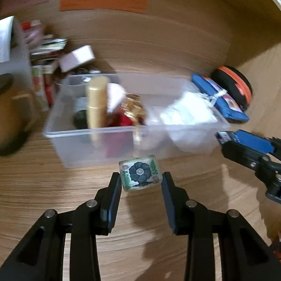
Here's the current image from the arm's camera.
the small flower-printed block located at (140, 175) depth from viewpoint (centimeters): 11.7
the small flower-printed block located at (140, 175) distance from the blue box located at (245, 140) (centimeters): 14.1
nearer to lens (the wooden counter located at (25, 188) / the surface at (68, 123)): wooden counter located at (25, 188)
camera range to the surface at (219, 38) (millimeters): 318
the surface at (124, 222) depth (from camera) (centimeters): 15.1
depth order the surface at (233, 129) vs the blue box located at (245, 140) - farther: surface at (233, 129)
